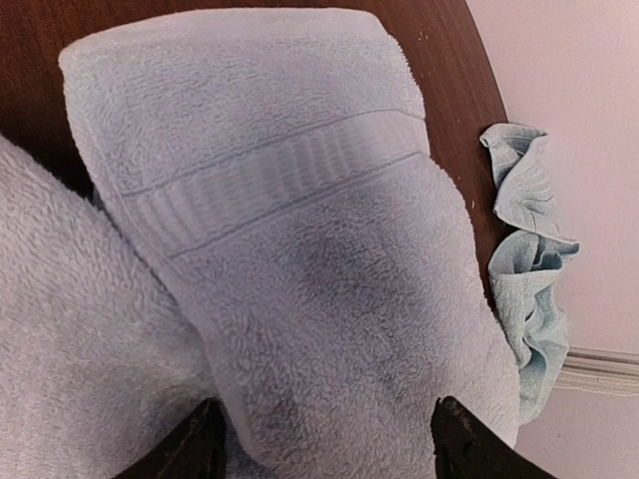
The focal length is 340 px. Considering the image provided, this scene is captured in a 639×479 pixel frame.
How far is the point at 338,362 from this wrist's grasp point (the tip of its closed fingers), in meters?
0.018

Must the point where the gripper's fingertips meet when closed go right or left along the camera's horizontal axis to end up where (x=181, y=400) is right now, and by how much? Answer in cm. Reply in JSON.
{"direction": "left", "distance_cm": 4.1}

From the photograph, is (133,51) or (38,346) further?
(133,51)

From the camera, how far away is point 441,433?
0.082 metres

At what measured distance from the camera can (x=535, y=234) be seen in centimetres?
29.7

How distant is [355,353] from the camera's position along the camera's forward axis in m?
0.104

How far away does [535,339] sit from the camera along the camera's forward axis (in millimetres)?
319

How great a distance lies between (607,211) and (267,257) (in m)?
0.413

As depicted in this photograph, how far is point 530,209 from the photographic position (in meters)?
0.311

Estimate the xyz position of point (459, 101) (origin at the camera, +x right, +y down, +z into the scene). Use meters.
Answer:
(0.110, -0.111, 0.246)

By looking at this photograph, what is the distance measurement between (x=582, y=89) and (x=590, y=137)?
5.4 cm

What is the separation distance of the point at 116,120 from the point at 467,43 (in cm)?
31.6

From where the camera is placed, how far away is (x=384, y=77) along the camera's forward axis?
0.452ft

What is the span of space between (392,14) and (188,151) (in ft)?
0.580

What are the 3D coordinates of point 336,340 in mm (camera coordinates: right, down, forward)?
(4, 32, 102)

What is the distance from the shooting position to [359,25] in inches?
5.37

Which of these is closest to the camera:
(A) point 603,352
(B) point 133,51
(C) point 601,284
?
(B) point 133,51

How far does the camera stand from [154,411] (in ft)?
0.245

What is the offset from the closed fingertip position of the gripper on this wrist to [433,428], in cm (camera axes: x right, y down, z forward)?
(3.2, 0.5, -0.2)

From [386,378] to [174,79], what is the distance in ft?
0.389

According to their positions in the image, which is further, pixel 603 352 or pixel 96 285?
pixel 603 352

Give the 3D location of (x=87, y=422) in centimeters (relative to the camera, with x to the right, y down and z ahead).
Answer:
(-6.1, 4.7, 6.3)

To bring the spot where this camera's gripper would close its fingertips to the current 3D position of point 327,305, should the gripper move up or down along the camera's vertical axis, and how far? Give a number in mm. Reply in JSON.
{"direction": "up", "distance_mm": 33}

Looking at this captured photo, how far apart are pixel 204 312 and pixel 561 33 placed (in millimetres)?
385

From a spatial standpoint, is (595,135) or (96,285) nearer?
(96,285)

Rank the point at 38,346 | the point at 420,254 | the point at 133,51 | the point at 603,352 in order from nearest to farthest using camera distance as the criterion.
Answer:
the point at 38,346 → the point at 133,51 → the point at 420,254 → the point at 603,352

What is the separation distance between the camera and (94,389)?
64 mm
